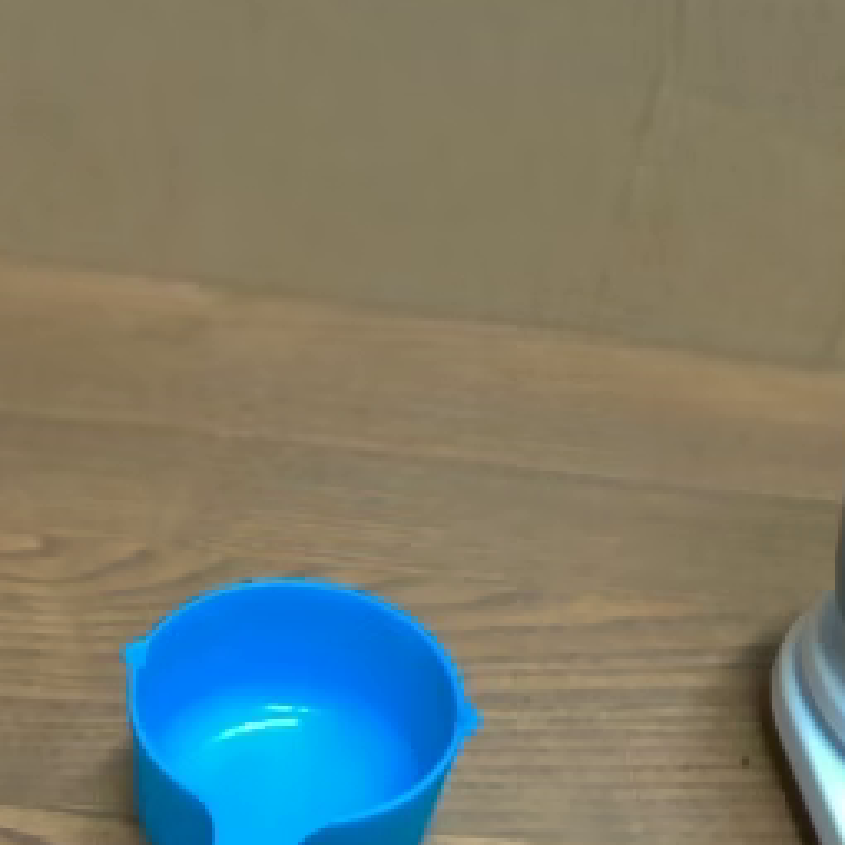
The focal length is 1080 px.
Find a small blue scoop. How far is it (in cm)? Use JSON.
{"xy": [303, 720], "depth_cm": 31.8}
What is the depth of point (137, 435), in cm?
46.1
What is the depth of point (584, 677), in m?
0.371
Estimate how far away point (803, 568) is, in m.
0.451
